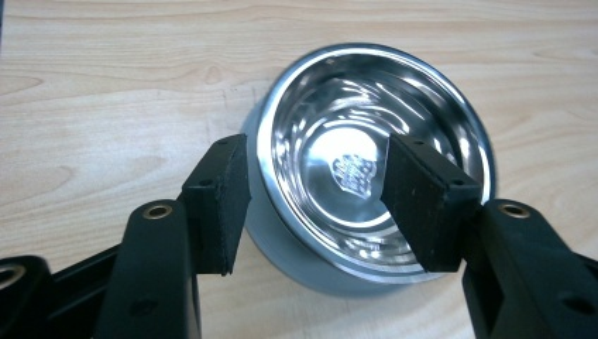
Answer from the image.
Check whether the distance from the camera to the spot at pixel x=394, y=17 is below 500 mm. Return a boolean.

True

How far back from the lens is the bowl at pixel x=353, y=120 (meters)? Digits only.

0.210

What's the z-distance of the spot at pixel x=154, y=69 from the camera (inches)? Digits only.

8.2

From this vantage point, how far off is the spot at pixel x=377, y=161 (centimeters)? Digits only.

21.2

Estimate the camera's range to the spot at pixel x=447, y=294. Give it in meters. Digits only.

0.197

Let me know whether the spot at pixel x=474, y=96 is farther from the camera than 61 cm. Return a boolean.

False

